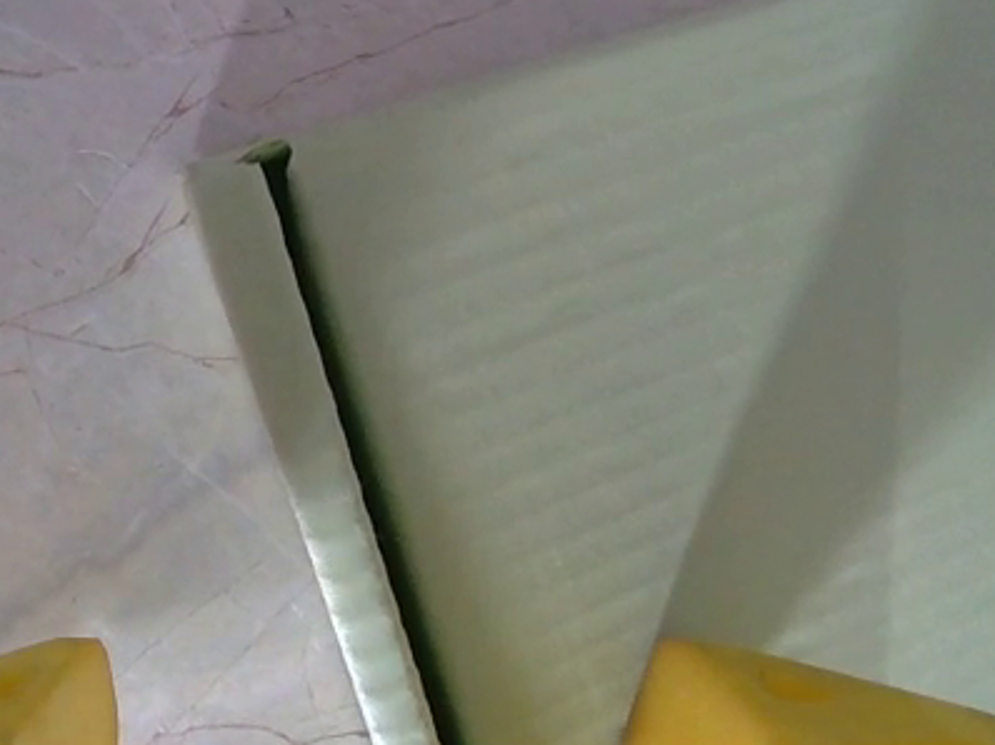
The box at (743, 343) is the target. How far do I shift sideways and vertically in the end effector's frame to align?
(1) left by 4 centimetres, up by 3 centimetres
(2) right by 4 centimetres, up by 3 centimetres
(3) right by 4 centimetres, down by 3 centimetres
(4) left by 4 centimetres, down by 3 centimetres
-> (2) right by 4 centimetres, up by 3 centimetres
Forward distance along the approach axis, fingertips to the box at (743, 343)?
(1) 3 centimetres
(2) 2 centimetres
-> (2) 2 centimetres
